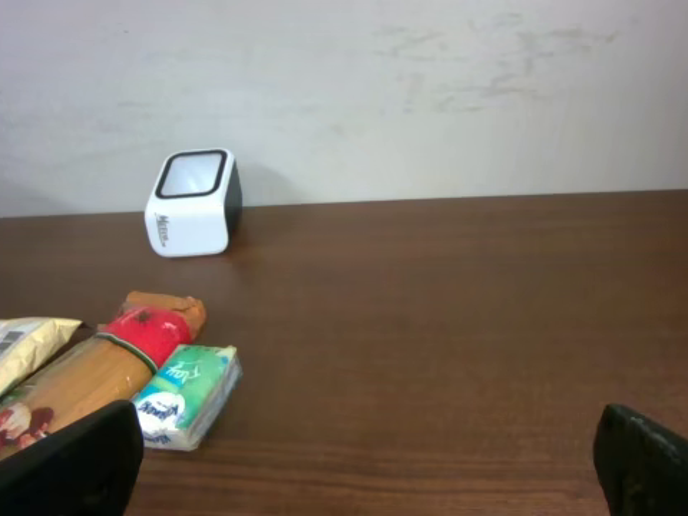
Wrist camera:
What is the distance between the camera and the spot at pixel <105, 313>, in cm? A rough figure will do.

Roughly 46 cm.

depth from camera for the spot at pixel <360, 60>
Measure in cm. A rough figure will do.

Roughly 55 cm from the viewpoint.

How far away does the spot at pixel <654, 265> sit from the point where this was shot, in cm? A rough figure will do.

44 cm from the camera.

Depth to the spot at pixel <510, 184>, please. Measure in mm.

About 602 mm from the camera.

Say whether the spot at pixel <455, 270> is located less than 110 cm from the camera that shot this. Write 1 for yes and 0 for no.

1

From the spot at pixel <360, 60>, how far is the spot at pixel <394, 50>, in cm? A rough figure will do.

Somewhere around 4 cm.

